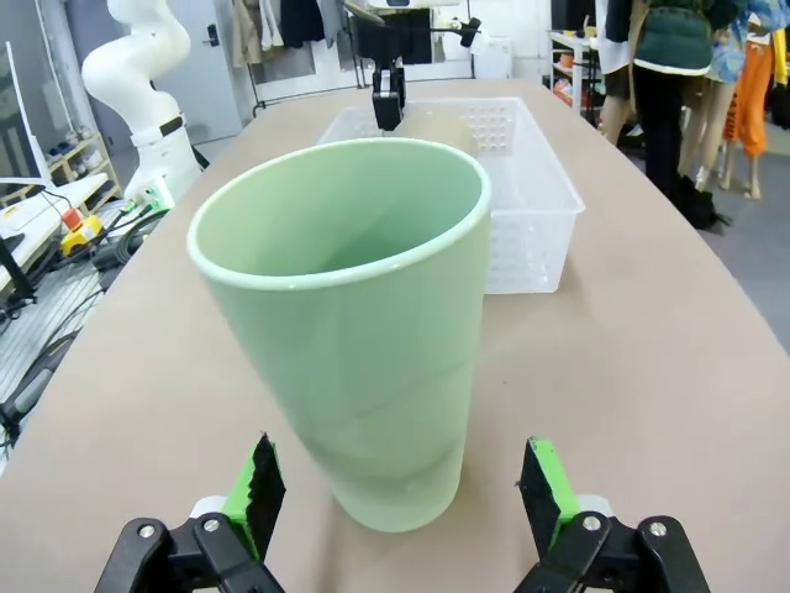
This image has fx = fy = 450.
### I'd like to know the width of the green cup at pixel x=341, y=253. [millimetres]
Close to 71 mm.

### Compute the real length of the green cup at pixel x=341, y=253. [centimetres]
close to 11.6 cm

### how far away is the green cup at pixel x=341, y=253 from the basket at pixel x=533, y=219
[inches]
About 6.0 in apart.

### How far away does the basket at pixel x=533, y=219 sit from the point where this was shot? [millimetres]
Somewhere near 269 mm.

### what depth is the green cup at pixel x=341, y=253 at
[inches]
Roughly 6.6 in from the viewpoint.

